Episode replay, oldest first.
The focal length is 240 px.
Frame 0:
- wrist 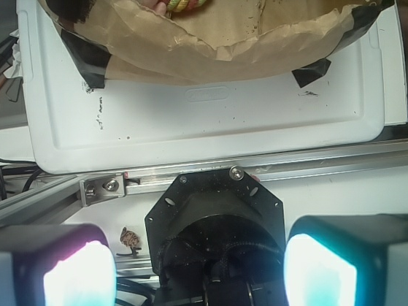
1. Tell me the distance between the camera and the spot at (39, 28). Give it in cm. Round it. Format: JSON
{"answer_cm": 25}
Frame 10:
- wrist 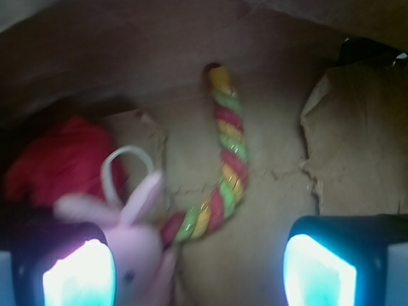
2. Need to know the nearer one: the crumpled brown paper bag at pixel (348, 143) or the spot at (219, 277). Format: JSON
{"answer": "spot at (219, 277)"}
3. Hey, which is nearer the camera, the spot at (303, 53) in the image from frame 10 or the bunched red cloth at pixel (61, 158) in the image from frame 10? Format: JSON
{"answer": "bunched red cloth at pixel (61, 158) in the image from frame 10"}
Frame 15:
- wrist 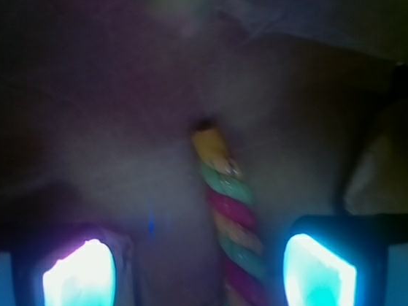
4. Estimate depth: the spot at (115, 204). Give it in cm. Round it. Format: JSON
{"answer_cm": 11}
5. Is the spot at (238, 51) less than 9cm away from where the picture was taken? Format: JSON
{"answer": false}
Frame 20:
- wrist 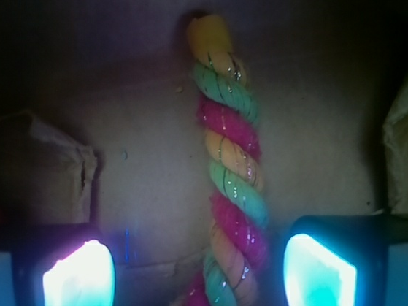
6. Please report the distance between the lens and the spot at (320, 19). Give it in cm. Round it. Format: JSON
{"answer_cm": 9}
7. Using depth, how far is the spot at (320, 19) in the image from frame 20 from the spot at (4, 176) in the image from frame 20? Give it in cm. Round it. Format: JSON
{"answer_cm": 13}
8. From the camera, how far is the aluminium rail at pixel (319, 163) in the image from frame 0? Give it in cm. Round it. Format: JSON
{"answer_cm": 28}
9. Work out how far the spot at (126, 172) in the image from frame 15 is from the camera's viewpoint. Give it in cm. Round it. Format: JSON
{"answer_cm": 11}
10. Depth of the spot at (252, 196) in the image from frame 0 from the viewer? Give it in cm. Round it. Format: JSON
{"answer_cm": 25}
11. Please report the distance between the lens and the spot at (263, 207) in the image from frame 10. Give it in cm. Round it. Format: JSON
{"answer_cm": 17}
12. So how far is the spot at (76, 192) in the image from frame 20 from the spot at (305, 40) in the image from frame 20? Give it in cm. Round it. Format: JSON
{"answer_cm": 10}
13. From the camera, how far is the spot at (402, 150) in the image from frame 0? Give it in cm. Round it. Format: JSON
{"answer_cm": 29}
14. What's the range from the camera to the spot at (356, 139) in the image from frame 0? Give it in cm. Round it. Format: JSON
{"answer_cm": 28}
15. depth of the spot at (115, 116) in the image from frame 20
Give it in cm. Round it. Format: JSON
{"answer_cm": 8}
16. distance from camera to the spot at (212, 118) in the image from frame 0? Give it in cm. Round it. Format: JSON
{"answer_cm": 27}
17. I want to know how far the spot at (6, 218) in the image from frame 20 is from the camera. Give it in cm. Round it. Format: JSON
{"answer_cm": 8}
